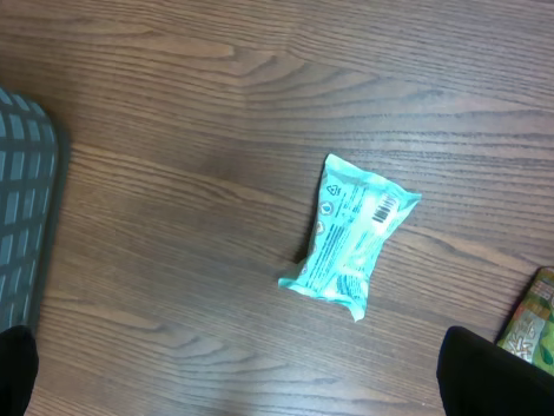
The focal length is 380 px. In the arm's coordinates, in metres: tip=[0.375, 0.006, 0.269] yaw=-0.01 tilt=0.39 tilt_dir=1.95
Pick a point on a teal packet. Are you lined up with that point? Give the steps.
Teal packet: at (365, 205)
Where the gripper would land: (274, 221)
Gap right in the picture ≈ 0.078 m
Gap up in the picture ≈ 0.019 m
Picture right, in the arm's axes = (cos(yaw), sin(yaw)) = (cos(-0.01), sin(-0.01)) = (1.000, -0.010)
Picture up, in the arm's axes = (-sin(yaw), cos(yaw)) = (0.010, 1.000)
Move = gap right × picture right + gap up × picture up = 0.078 × (1.000, -0.010) + 0.019 × (0.010, 1.000) = (0.078, 0.018) m
Target = tip + move = (0.375, 0.006) + (0.078, 0.018) = (0.453, 0.024) m
Length of the move = √(0.078² + 0.018²) = 0.080 m
Lined up (within 0.02 m)? 0.080 ≥ 0.02, so no
